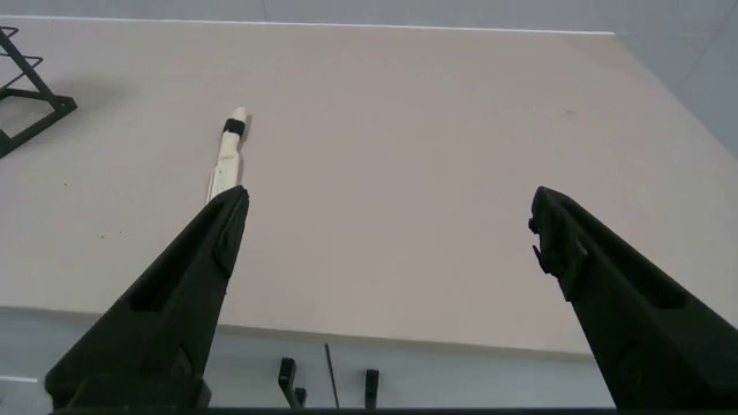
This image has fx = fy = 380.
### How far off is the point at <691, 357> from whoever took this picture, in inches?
Around 2.5 in.

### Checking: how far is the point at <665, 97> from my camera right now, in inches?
Around 20.6 in.

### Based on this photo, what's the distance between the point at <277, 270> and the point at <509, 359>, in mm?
Around 198 mm.

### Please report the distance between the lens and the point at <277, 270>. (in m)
Around 0.323 m.

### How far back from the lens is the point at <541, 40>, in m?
Around 0.638 m.

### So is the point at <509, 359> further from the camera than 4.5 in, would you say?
Yes.

